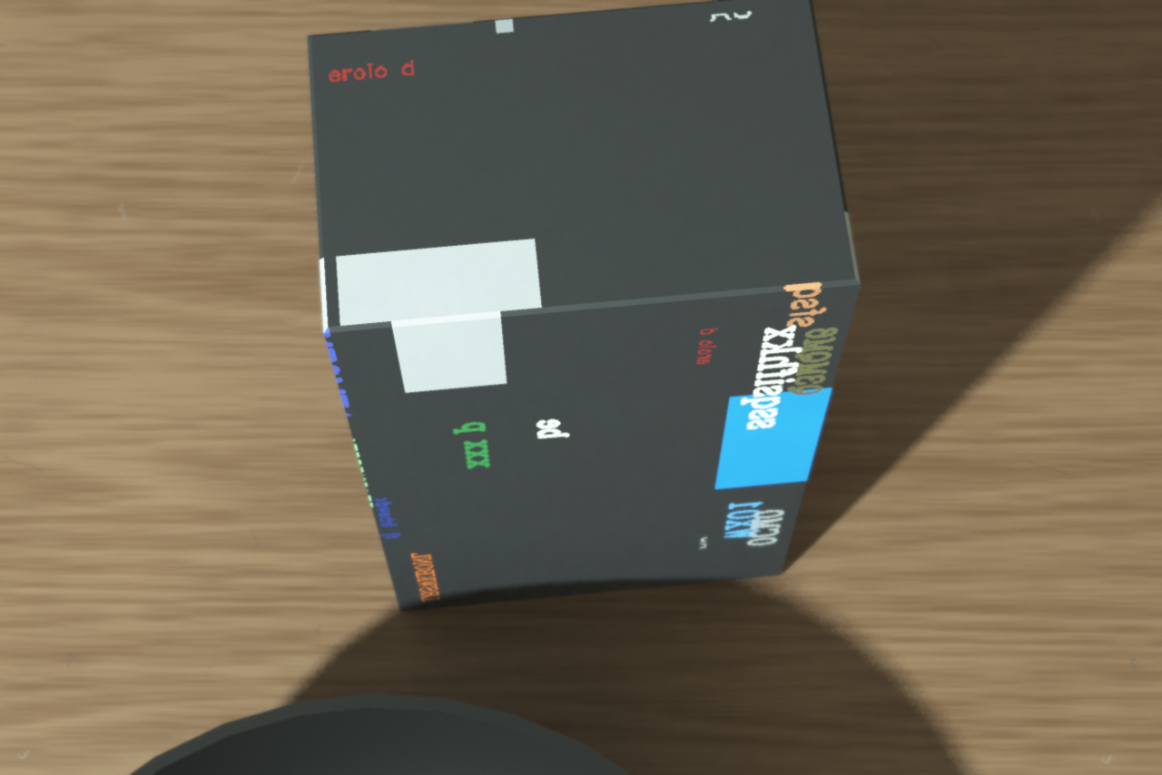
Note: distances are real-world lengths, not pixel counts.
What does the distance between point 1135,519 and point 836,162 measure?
19.0 centimetres

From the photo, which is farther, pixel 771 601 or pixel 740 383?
pixel 771 601

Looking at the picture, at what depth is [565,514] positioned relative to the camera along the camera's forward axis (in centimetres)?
46.6

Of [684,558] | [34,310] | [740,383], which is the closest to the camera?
[740,383]

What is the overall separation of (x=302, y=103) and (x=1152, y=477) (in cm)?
24.6

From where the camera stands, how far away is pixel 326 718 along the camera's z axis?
1.509 feet

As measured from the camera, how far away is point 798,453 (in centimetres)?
44.5

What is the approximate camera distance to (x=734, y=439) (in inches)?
17.10

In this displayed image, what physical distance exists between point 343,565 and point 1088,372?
0.20 m

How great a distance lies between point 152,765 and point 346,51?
0.540 ft

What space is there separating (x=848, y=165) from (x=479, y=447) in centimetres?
18.6

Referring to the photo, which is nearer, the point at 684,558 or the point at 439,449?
the point at 439,449

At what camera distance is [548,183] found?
378 mm

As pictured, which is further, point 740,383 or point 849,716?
point 849,716

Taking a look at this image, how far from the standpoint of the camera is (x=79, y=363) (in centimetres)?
54.6

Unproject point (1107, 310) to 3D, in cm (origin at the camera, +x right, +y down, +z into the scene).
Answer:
(13.8, -2.0, 55.2)

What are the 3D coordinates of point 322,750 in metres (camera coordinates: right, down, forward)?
(-0.057, 0.080, 0.468)

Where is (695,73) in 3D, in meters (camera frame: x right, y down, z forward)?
(0.021, -0.058, 0.387)

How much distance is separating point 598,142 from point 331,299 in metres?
0.06

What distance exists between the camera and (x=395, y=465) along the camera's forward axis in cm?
42.9

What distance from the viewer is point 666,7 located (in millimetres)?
393

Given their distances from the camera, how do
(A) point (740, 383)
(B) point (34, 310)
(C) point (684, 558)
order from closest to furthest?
(A) point (740, 383)
(C) point (684, 558)
(B) point (34, 310)

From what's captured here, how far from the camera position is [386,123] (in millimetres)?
383
